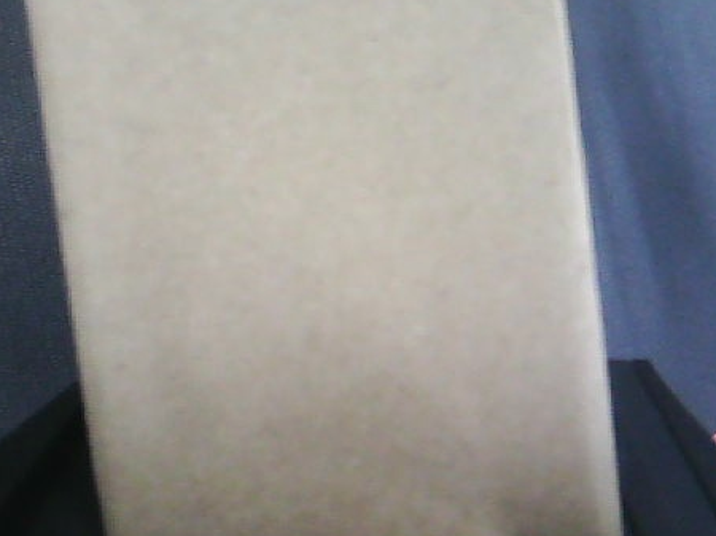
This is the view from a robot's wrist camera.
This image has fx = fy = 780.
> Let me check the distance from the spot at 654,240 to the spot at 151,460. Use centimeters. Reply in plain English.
44.4 cm or so.
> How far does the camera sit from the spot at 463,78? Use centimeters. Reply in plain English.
Around 7.1 cm.
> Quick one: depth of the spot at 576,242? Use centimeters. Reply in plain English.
The spot at 576,242 sits about 7.2 cm away.
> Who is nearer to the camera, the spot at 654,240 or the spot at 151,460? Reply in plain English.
The spot at 151,460 is the nearer one.
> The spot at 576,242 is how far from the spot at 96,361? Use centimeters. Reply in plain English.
Approximately 4.5 cm.
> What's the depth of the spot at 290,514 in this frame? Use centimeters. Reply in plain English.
Somewhere near 7.5 cm.
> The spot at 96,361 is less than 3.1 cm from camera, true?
no
